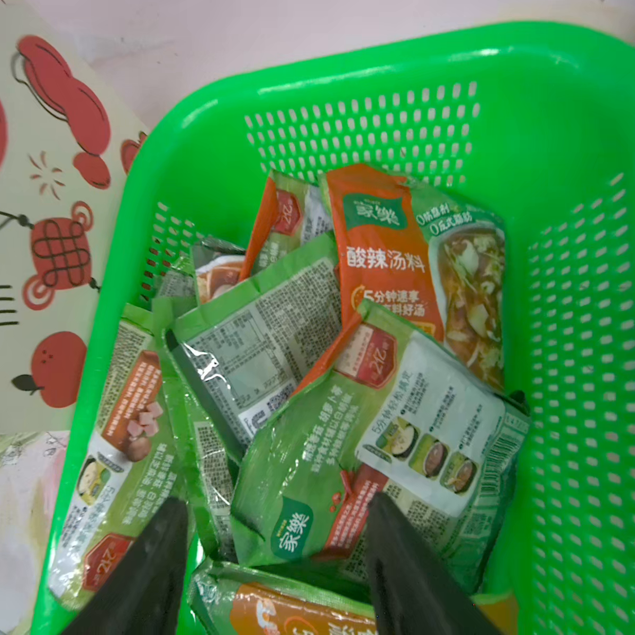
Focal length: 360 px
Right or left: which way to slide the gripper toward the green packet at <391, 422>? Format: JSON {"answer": "right"}
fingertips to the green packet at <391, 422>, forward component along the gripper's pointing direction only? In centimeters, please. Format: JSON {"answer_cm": 6.0}
